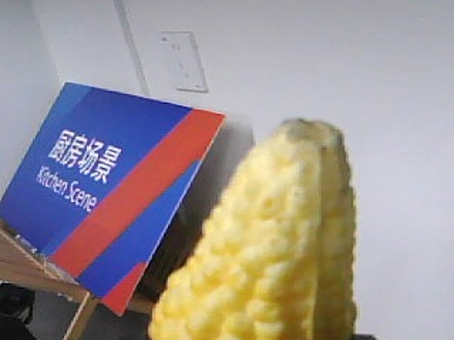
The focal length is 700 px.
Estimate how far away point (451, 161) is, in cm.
70.9
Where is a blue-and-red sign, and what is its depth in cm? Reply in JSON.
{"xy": [96, 192], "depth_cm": 108.2}
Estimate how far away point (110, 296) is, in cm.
93.2
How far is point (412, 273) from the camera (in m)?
0.835
